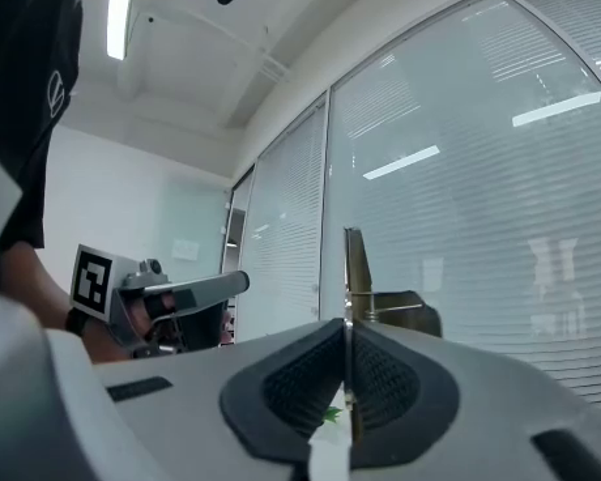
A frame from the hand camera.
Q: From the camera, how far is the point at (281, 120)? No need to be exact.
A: Looks like 1.8 m.
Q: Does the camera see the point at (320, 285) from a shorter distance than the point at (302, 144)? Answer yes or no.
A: Yes
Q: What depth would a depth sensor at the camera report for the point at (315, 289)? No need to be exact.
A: 0.9 m, roughly.
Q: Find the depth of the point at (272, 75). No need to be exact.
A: About 2.2 m from the camera.
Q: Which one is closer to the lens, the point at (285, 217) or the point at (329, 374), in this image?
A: The point at (329, 374) is closest.
